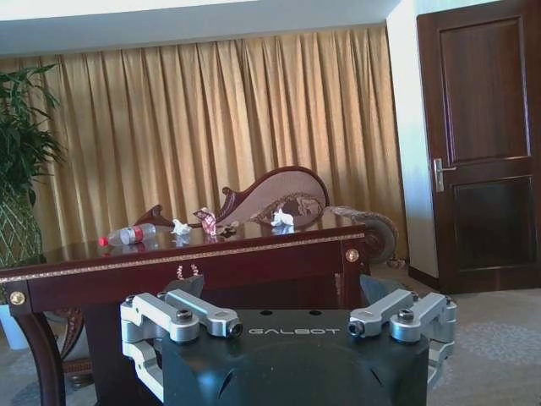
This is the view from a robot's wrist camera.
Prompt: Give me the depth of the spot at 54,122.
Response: 302.8cm.

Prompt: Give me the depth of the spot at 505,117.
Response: 226.6cm.

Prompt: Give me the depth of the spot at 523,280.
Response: 233.3cm.

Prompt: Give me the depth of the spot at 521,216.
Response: 229.9cm.

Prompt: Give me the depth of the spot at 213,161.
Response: 318.9cm.

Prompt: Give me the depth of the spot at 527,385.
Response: 139.0cm.

